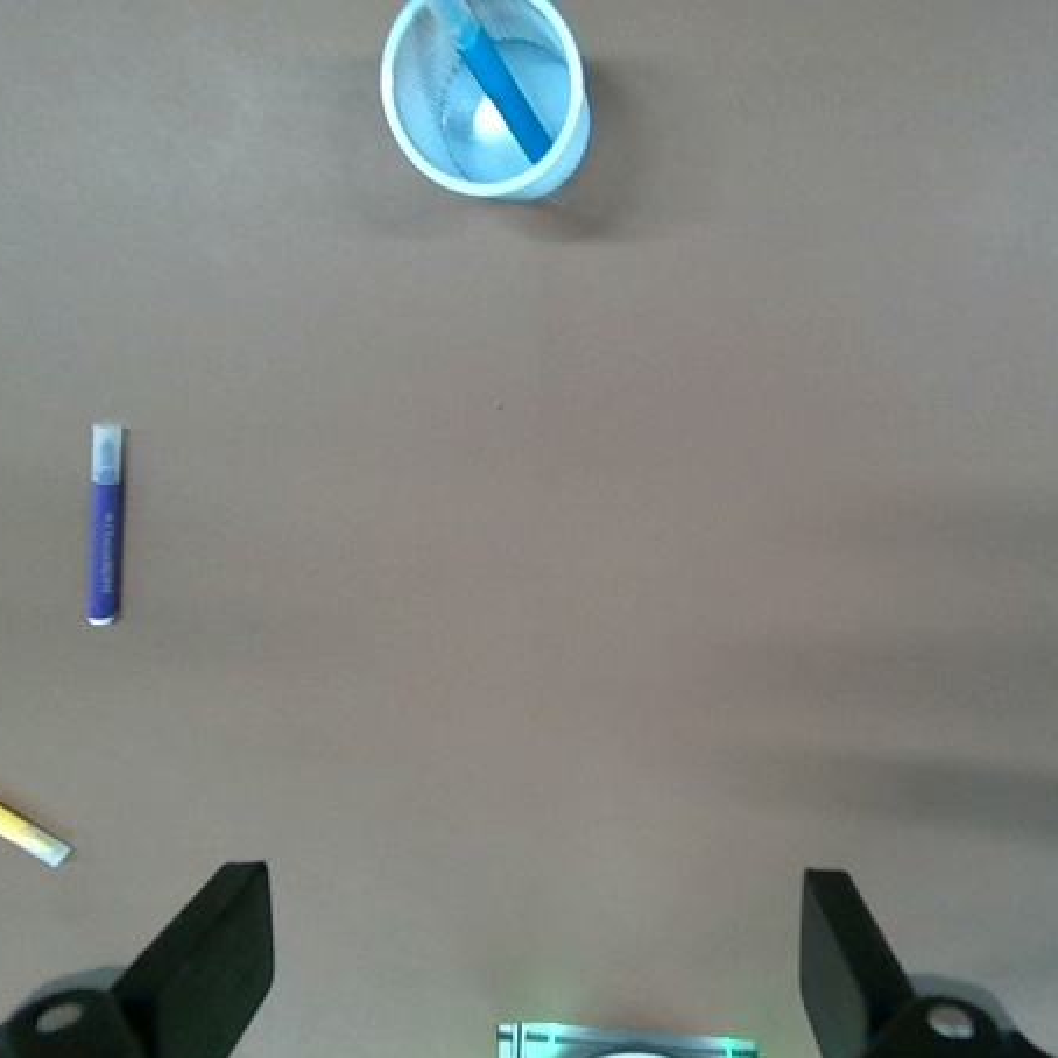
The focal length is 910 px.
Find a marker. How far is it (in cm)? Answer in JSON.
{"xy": [103, 572], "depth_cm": 57.0}
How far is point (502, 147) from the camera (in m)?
0.486
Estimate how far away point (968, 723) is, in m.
0.581
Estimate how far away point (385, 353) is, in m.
0.529
